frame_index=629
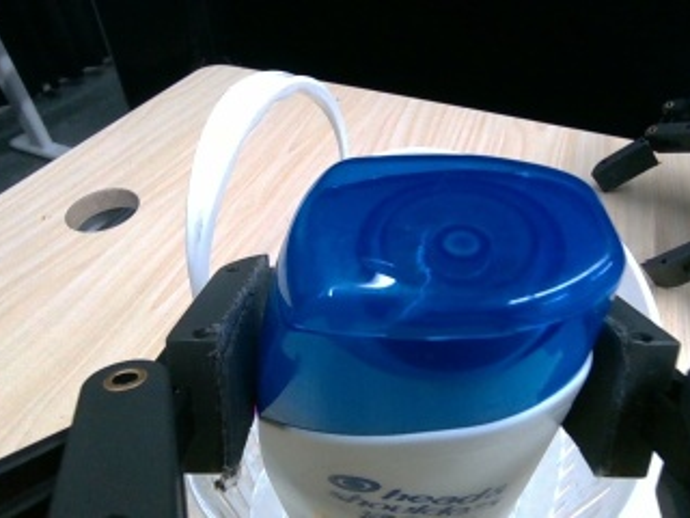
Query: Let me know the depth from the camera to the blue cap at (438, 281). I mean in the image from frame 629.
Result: It's 2.4 inches away.
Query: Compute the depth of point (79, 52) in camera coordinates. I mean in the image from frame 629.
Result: I'd estimate 79.7 inches.
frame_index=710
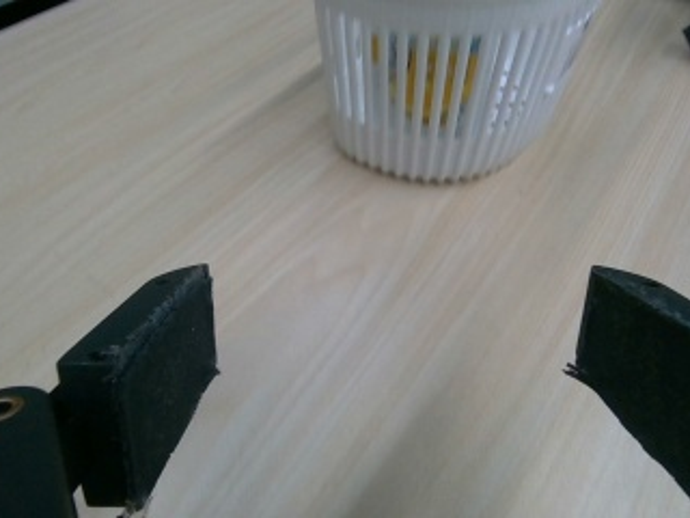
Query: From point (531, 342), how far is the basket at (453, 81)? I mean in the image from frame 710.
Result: That's roughly 4.5 inches.
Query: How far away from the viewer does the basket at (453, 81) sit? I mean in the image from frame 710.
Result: Its depth is about 7.7 inches.
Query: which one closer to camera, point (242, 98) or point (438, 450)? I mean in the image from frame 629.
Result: Point (438, 450) is nearer.
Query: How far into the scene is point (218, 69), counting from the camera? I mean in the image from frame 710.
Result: 12.6 inches.
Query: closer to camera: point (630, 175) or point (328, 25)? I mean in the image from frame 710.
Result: Point (328, 25) is closer.
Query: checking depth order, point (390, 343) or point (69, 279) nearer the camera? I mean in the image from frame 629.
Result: I'd say point (390, 343).
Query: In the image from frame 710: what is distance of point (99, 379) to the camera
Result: 2.5 inches from the camera.
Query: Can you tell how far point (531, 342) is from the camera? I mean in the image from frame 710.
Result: Its depth is about 7.5 inches.
